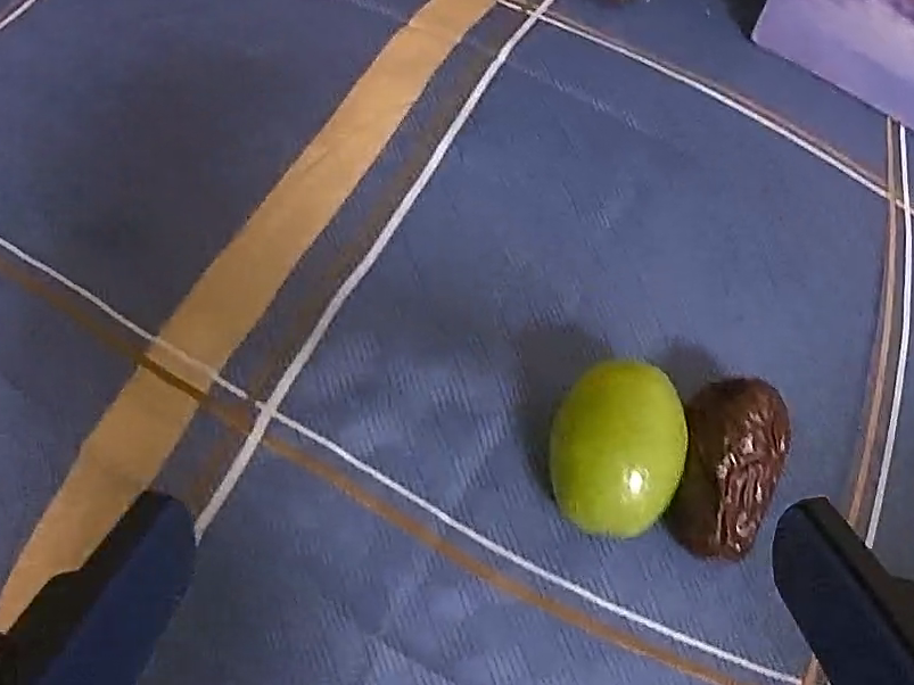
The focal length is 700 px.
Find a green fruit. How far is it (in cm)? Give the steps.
Position in the image: (620, 424)
Opposite edges: (618, 361), (618, 537)
Span in pixels = 537 - 361 = 176 px
Actual span ≈ 5.0 cm
Depth = focal length · actual span / span in pixels = 700 · 5.0 / 176 = 19.9 cm
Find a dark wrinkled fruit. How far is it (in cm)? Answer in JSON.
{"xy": [740, 429], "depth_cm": 19.3}
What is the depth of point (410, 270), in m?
0.24
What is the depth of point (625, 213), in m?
0.26
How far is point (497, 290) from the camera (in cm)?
23.7
